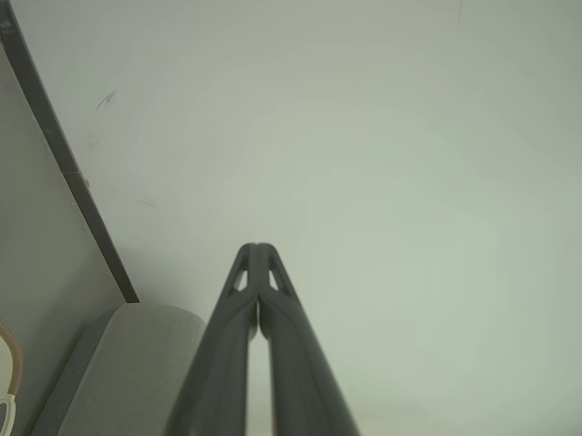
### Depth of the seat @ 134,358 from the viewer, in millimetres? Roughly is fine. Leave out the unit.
646

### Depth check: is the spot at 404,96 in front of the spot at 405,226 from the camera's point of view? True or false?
True.

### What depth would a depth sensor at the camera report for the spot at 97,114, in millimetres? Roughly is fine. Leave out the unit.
613

